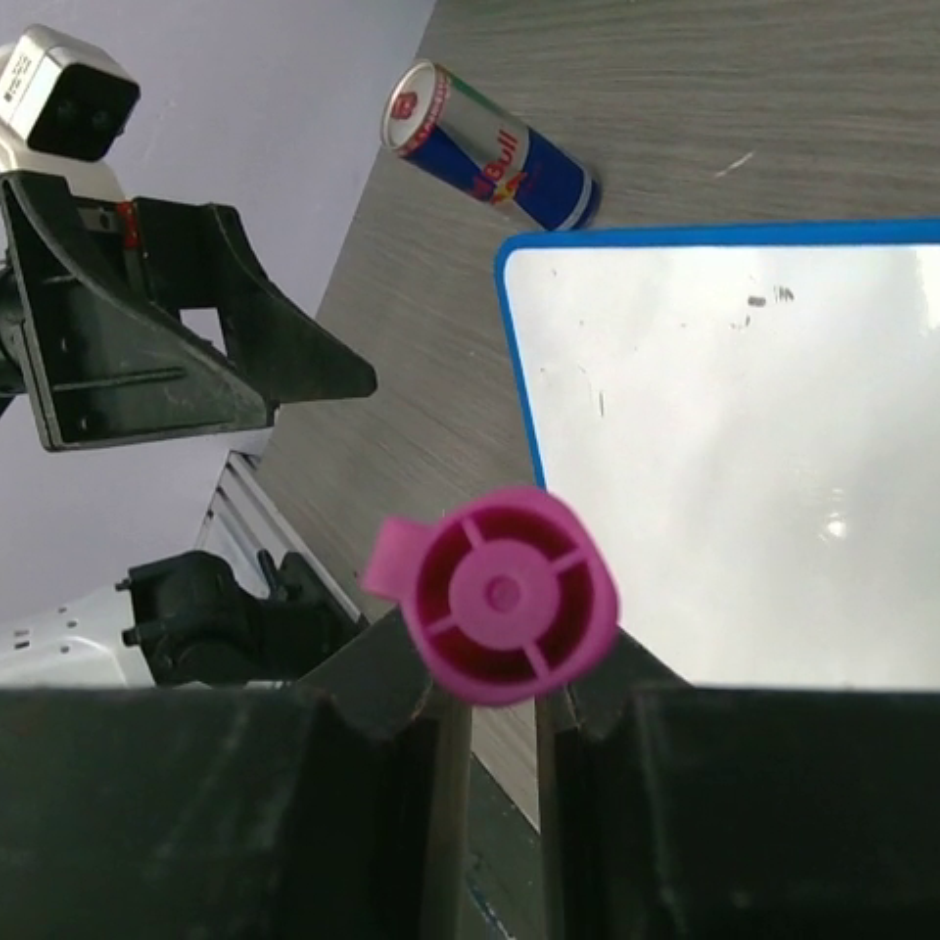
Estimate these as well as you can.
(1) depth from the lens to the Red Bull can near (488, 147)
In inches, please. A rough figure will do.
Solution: Close to 17 in.
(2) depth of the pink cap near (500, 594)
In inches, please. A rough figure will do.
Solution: Close to 3 in.
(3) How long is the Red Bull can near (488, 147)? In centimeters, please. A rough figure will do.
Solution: around 14 cm
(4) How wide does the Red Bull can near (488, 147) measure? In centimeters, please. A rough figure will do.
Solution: Probably around 5 cm.
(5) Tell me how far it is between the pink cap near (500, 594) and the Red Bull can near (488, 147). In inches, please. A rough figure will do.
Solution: About 16 in, straight-line.
